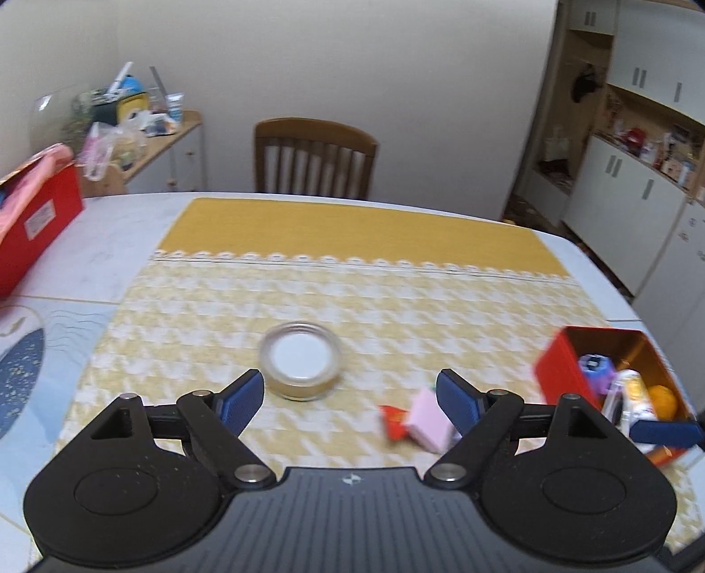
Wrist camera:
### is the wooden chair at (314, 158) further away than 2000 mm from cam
no

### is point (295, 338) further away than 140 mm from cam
yes

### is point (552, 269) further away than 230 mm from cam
yes

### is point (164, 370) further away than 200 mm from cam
yes

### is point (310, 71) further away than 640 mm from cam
yes

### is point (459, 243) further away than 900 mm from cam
no

